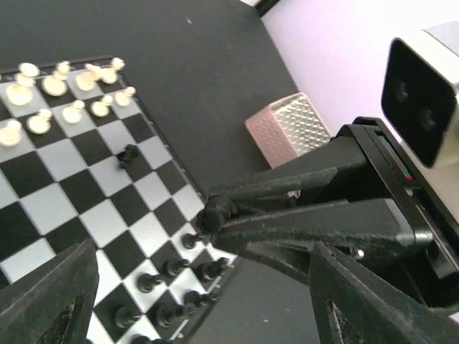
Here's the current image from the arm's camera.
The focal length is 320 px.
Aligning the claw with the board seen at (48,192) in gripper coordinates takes 12 centimeters left and 6 centimeters down.
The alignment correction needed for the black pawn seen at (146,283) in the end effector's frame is 5 centimeters left and 14 centimeters down.
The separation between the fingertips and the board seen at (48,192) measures 19 centimeters.
